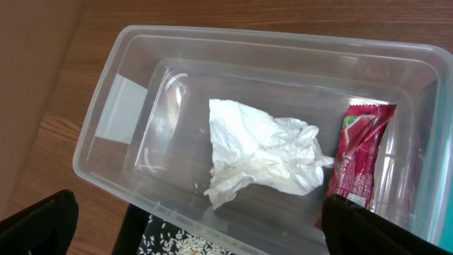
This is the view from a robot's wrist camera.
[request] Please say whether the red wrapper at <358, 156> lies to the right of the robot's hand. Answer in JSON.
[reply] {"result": true}
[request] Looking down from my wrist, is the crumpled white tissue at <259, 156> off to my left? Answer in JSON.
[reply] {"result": false}
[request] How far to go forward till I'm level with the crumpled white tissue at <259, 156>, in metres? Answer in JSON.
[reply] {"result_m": 0.15}
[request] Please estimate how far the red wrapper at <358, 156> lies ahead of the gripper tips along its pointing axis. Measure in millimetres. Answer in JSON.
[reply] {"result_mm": 135}
